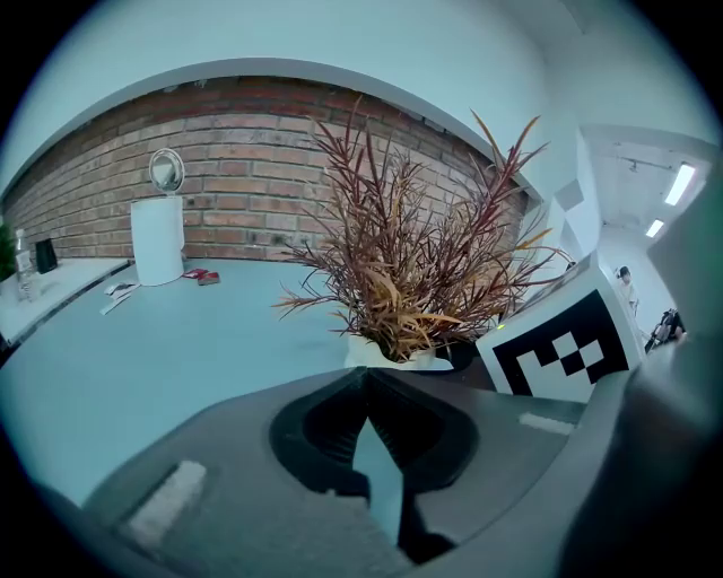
Is the distance from the camera to the surface at <296, 208> smaller than the distance from the camera to the surface at <325, 308>?
no
i need the depth for the surface at <249, 295>
Tell me briefly.
From the viewpoint of this photo, the surface at <249, 295> is 34.3 centimeters away.
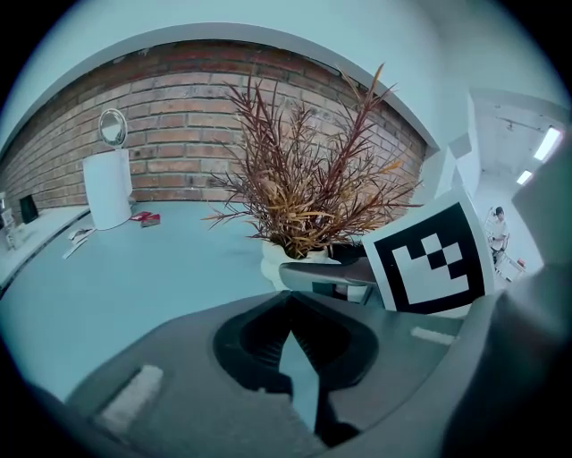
Is the distance from the camera to the surface at <388, 293> smaller than the distance from the camera to the surface at <254, 246>?
yes
i need the depth for the surface at <197, 309>
Tell me briefly.
From the viewpoint of this photo, the surface at <197, 309> is 14.7 centimeters away.
